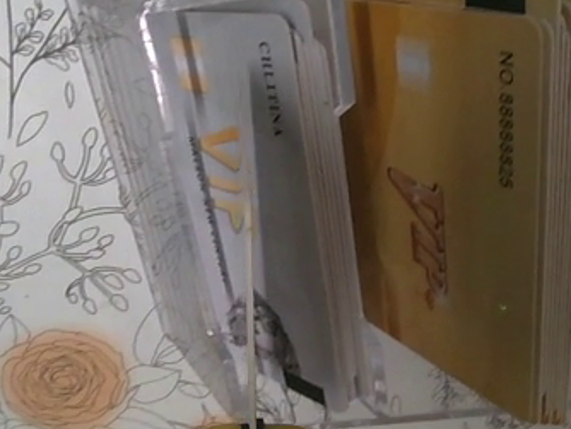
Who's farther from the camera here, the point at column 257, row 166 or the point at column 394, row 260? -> the point at column 394, row 260
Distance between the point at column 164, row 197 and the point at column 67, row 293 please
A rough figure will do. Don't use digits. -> two inches
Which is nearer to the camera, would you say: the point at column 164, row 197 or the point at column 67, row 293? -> the point at column 164, row 197
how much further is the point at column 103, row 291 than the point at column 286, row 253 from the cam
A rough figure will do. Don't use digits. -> two inches
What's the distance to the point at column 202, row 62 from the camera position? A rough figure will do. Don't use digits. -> five inches
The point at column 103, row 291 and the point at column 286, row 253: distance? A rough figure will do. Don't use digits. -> three inches
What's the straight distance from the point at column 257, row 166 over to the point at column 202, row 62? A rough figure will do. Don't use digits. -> one inch
